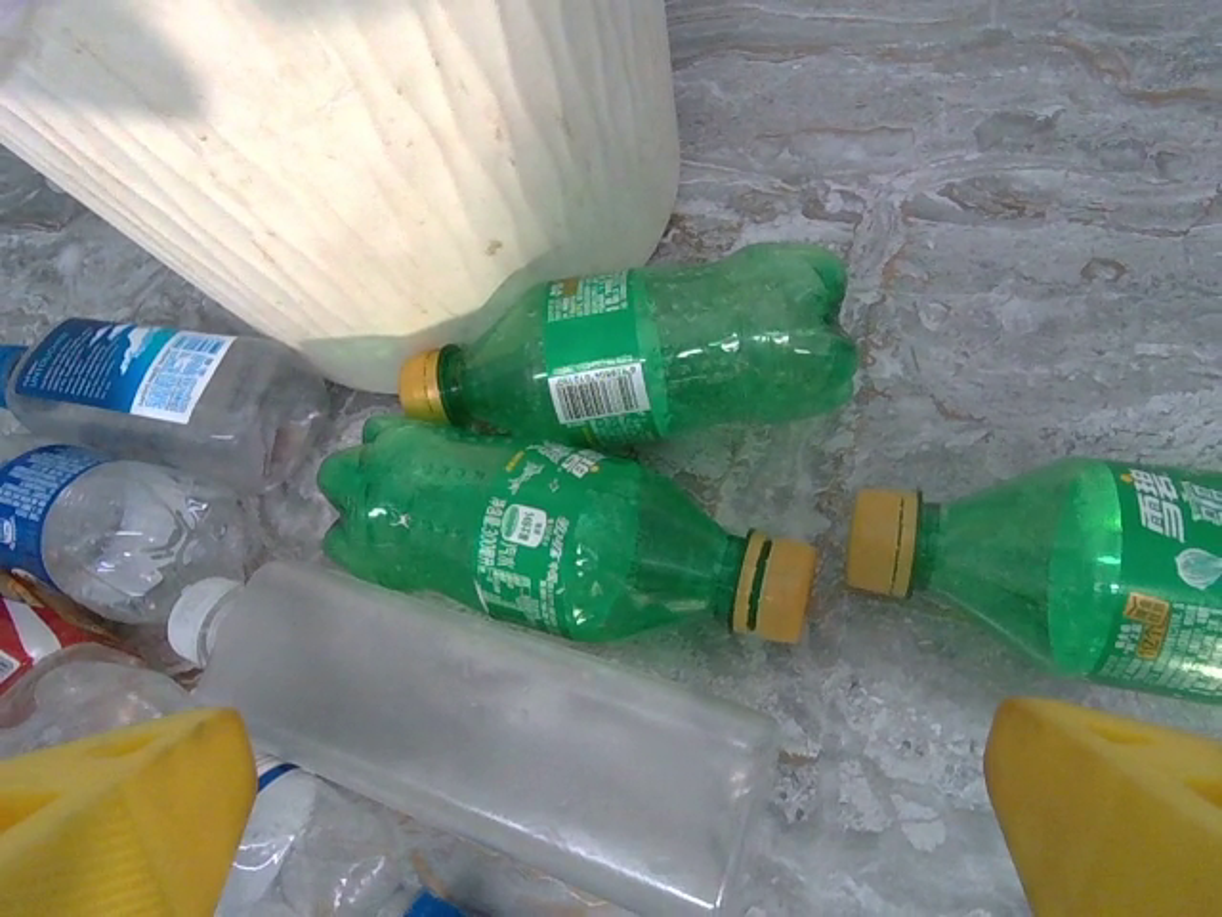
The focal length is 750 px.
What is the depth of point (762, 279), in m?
0.23
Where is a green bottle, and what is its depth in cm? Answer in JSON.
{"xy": [1089, 558], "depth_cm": 18.2}
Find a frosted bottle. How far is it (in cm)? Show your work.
Position in the image: (613, 778)
Edge pixels: (427, 822), (497, 626)
Size in pixels = sqrt((497 - 427)**2 + (822 - 626)**2) = 208 px
Real size ~ 5.5 cm
Distance from the camera = focal length * real size / size in pixels = 750 * 5.5 / 208 = 19.8 cm
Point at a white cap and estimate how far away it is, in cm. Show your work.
Position in the image: (201, 597)
Edge pixels: (179, 654), (216, 577)
Size in pixels = sqrt((216 - 179)**2 + (654 - 577)**2) = 85 px
Real size ~ 2.8 cm
Distance from the camera = focal length * real size / size in pixels = 750 * 2.8 / 85 = 24.7 cm
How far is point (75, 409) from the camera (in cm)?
29.1
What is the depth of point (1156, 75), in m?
0.30
